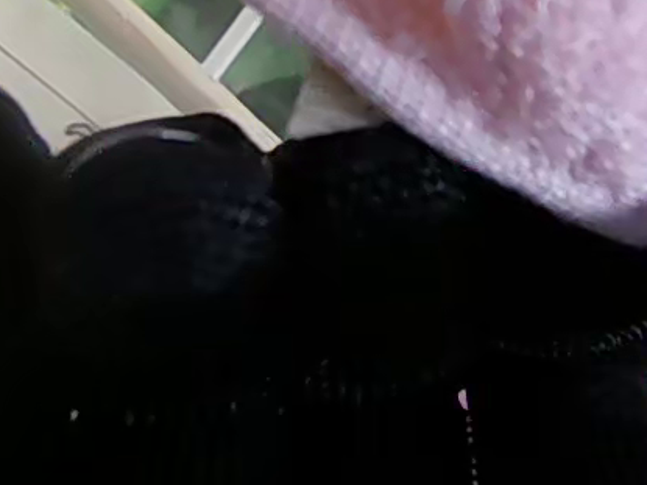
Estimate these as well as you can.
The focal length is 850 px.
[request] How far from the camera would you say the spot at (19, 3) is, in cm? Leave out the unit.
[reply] 50.6
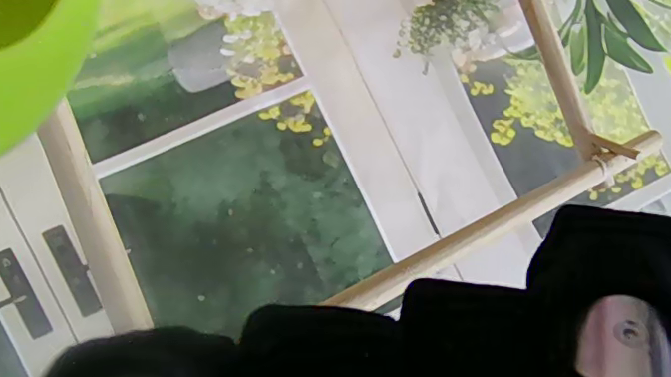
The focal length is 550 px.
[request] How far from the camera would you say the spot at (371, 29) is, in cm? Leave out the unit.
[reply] 50.0
